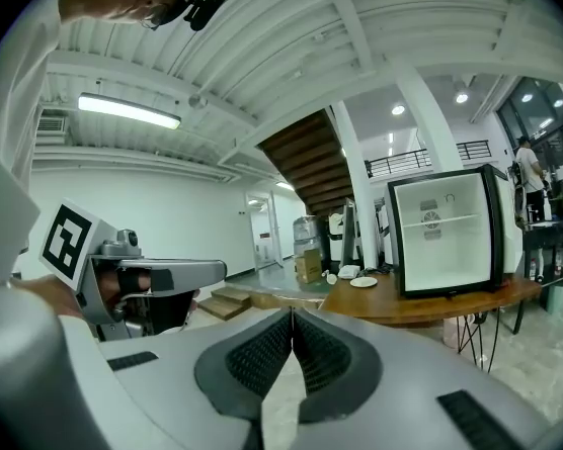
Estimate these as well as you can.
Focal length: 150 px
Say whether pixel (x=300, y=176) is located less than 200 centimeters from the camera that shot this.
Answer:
no
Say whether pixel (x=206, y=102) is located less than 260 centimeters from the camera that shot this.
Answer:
yes
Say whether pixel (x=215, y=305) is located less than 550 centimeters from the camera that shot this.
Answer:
yes
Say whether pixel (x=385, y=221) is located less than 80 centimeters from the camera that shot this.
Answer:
no
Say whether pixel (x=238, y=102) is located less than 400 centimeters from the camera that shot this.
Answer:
yes
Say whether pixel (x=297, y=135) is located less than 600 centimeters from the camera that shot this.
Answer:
yes
